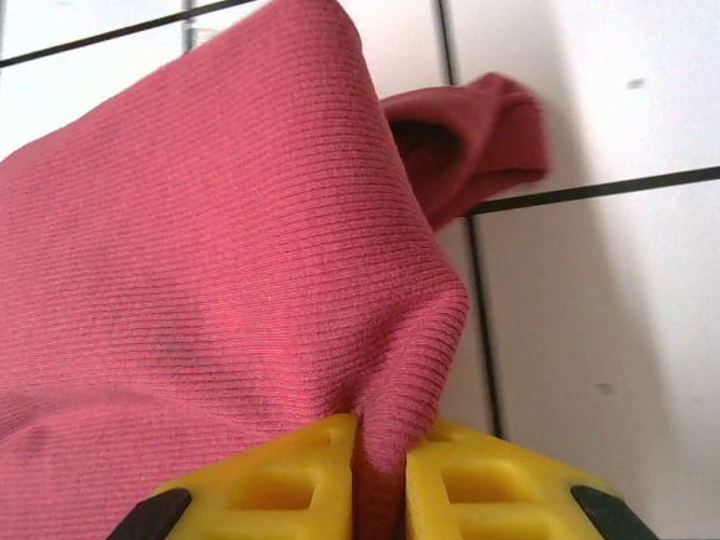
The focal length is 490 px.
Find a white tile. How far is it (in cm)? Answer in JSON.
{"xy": [625, 297], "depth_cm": 14.3}
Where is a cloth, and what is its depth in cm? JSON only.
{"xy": [210, 270], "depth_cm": 10.1}
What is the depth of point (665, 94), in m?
0.150
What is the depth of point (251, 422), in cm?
9.9
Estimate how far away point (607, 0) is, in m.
0.160
